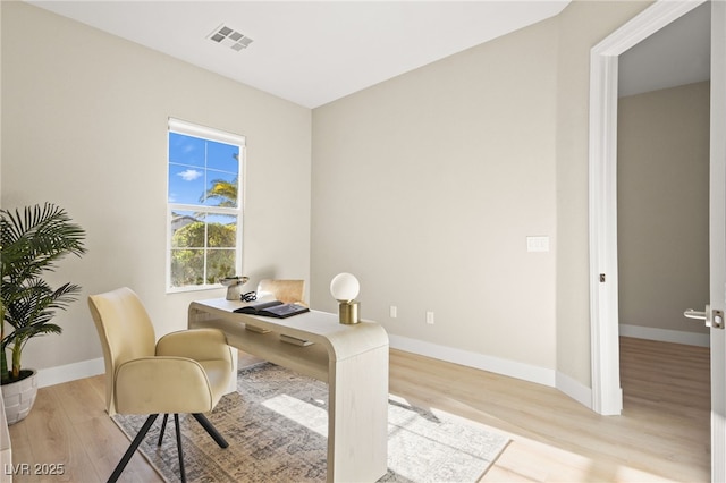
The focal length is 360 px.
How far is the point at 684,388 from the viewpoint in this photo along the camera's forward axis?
2.71 m

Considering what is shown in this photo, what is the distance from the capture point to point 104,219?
2.97 m

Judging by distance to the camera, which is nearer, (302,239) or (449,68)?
(449,68)

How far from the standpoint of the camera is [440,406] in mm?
2416

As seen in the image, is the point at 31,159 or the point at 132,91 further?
the point at 132,91

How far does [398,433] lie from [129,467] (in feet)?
4.52

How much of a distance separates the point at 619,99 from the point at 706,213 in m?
1.64

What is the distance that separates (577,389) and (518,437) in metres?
0.79

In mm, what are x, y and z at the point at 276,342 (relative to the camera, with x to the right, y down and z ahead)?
(-469, 549, 1933)

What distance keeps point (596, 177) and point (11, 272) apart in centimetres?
378

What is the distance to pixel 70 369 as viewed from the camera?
281 centimetres

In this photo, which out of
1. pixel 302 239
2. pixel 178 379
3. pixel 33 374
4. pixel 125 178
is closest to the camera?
pixel 178 379

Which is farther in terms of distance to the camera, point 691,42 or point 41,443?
point 691,42

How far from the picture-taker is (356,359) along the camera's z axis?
5.06ft

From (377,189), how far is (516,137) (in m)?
1.52

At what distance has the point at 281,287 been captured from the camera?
12.4 feet

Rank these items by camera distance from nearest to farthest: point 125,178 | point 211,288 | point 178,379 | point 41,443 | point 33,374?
point 178,379, point 41,443, point 33,374, point 125,178, point 211,288

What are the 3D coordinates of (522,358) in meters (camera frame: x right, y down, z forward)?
(1.31, 0.96, 2.93)

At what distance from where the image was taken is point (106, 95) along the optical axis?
298cm

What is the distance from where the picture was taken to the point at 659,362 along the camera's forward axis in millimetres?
3324

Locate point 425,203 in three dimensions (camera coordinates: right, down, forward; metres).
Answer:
(0.62, -0.38, 3.54)

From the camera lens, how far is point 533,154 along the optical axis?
2.88 m

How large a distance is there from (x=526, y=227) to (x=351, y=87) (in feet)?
8.13
